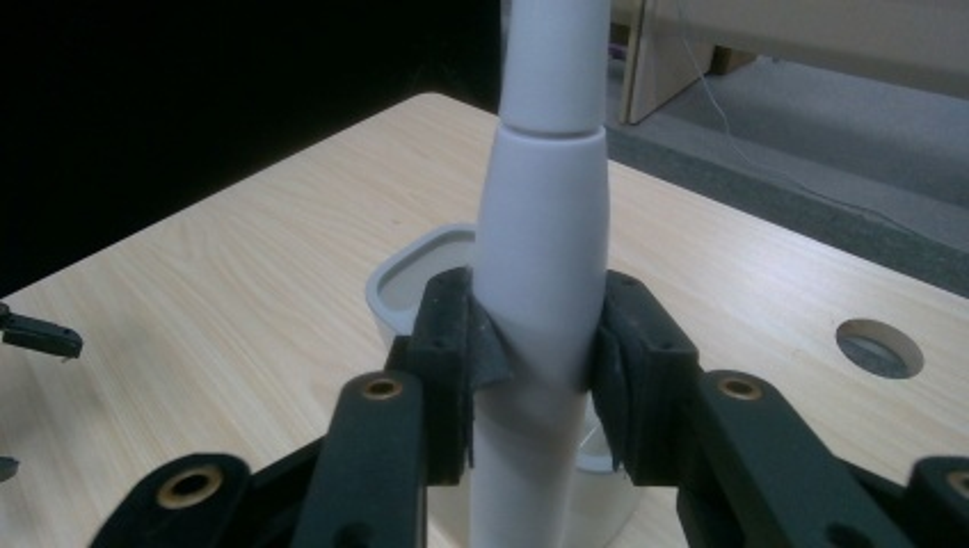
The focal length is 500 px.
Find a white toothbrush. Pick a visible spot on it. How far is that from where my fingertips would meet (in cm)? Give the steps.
Where the fingertips would meet: pixel (522, 302), depth ~ 11.2 cm
White toothbrush: pixel (540, 297), depth ~ 8.4 cm
Forward = object depth - fingertip depth = 8.4 - 11.2 = -2.8 cm
Right of the fingertips ~ 0.1 cm
Down from the fingertips ~ -0.2 cm
Straight-line distance = sqrt(forward**2 + right**2 + down**2) = sqrt((-2.8)**2 + 0.1**2 + (-0.2)**2) = 2.8 cm
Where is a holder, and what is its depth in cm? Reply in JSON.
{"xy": [401, 275], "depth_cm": 25.7}
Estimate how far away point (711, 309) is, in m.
0.361
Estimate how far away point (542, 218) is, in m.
0.079
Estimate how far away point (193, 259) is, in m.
0.442
